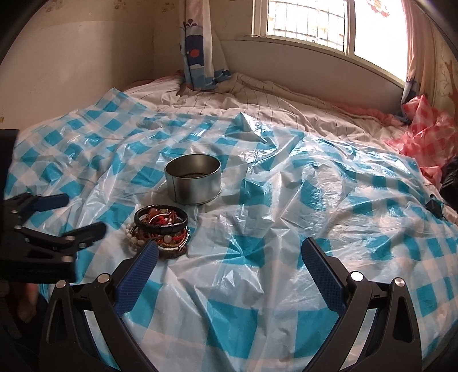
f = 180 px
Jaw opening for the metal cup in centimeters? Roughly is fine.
9 centimeters
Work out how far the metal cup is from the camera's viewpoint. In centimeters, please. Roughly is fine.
27 centimeters
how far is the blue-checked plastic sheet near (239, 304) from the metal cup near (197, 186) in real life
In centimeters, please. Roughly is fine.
18 centimeters
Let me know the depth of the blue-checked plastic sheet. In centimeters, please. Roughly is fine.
16 centimeters
